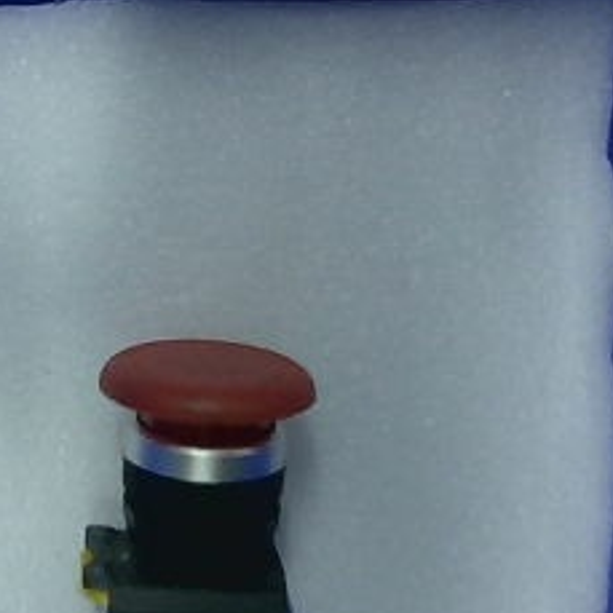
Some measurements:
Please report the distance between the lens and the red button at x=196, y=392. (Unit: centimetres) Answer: 21 cm
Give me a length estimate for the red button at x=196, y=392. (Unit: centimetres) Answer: 4 cm
